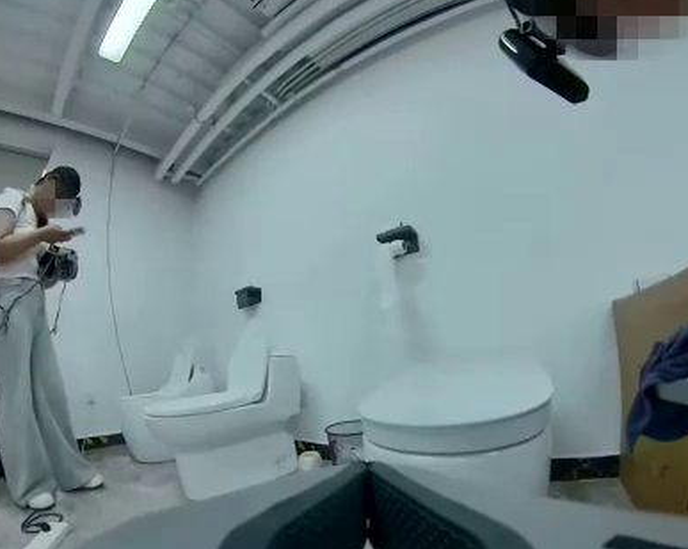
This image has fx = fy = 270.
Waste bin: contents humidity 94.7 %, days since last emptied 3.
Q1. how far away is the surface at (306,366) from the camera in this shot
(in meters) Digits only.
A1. 1.44

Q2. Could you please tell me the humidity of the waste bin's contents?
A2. The humidity of the waste bin's contents is 94.7 %.

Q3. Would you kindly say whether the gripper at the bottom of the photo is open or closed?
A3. The gripper appears to be closed, with its two jaws meeting in the middle.

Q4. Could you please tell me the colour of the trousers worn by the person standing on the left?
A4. Light grey

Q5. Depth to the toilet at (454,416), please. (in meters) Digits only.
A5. 0.28

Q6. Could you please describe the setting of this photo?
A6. It is an indoor room with plain pale walls, exposed ceiling pipes and several toilets on the floor.

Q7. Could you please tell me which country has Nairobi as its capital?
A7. Kenya

